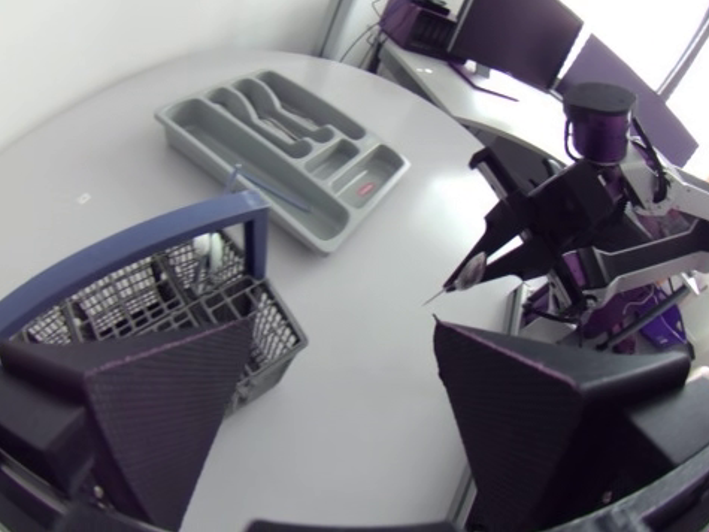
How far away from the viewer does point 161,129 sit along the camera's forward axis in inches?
18.94

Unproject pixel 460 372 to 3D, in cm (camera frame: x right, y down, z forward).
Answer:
(2.8, 2.9, 8.5)

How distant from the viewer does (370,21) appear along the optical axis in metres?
1.248

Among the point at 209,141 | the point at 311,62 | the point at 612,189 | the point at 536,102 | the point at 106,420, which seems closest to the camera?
the point at 106,420

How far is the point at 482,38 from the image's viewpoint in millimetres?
979

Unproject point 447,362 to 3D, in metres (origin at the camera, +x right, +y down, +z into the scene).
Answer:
(0.028, 0.029, 0.097)

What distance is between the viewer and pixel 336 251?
0.462 meters

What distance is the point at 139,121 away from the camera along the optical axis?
47.3 cm

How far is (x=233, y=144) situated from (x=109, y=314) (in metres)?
0.363

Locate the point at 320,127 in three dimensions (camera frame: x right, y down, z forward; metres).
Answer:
(-0.060, -0.239, 0.550)

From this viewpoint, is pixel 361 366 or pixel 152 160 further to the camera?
pixel 152 160

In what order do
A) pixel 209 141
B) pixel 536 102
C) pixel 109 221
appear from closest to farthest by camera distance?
pixel 109 221, pixel 209 141, pixel 536 102

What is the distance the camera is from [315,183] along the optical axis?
1.514ft

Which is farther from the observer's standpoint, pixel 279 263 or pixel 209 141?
pixel 209 141

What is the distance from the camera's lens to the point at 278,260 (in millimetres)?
422

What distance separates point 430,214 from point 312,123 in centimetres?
28.4

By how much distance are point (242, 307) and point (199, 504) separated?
205mm

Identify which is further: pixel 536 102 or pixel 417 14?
pixel 536 102

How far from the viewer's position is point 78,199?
0.355 m

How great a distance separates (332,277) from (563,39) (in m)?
1.524

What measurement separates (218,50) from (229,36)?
3.84 inches

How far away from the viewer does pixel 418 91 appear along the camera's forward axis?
1066mm

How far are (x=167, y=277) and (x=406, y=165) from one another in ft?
1.513
